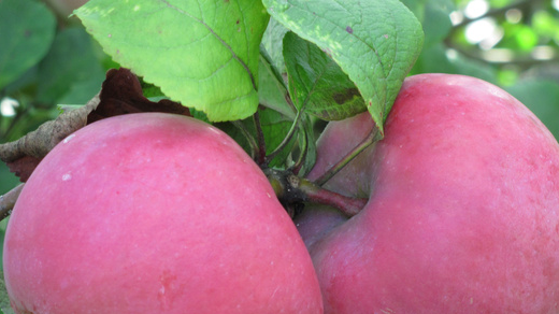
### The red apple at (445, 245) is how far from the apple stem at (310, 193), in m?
0.043 meters

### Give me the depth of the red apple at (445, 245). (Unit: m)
0.228 meters

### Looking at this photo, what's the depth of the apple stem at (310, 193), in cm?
25.5 centimeters

